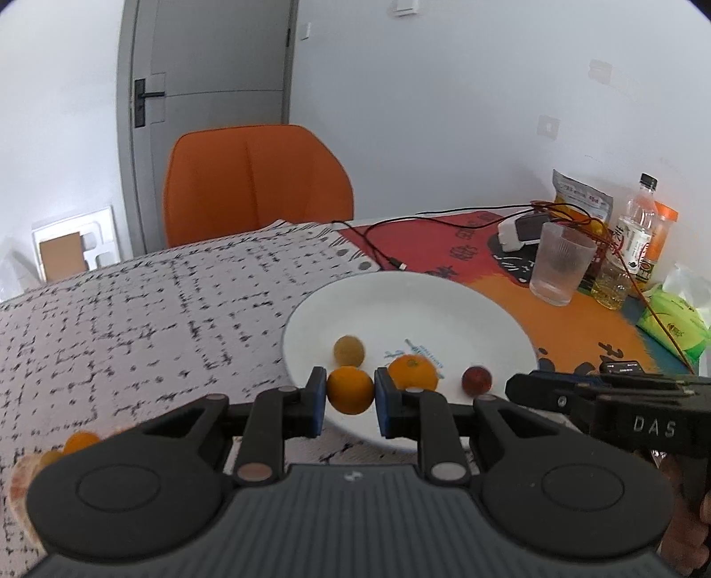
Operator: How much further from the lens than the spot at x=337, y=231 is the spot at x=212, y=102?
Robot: 73.4 centimeters
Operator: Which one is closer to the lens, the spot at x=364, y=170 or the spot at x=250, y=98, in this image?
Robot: the spot at x=364, y=170
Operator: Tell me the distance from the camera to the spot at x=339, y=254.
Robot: 45.0 centimeters
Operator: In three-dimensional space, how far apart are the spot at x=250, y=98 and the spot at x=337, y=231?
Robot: 130.8 centimeters
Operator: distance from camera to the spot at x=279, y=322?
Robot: 32.0 centimeters
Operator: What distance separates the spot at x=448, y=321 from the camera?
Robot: 31.5 centimeters
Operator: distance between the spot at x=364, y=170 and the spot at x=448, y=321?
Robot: 100.8 centimeters
